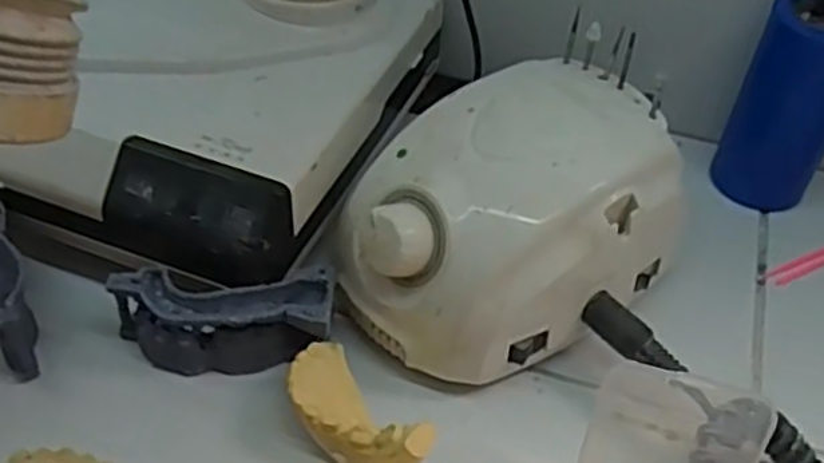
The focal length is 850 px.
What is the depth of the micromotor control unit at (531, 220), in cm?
36.0
